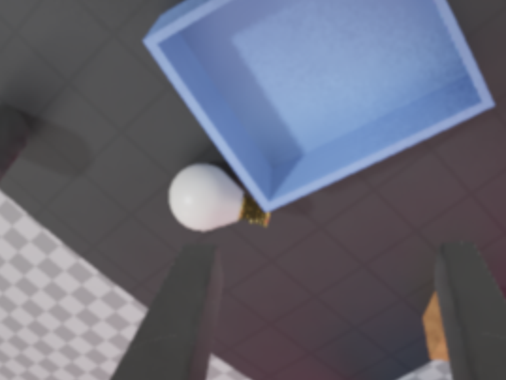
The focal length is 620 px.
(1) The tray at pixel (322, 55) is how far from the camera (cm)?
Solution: 22.0 cm.
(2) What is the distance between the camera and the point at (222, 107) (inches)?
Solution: Depth: 9.0 in.
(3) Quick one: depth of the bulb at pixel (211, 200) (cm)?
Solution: It's about 23.6 cm away.
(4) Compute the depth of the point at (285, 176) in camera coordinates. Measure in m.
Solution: Its depth is about 0.239 m.
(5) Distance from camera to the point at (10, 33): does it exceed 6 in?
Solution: yes
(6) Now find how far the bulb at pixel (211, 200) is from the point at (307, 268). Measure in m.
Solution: It's about 0.069 m.
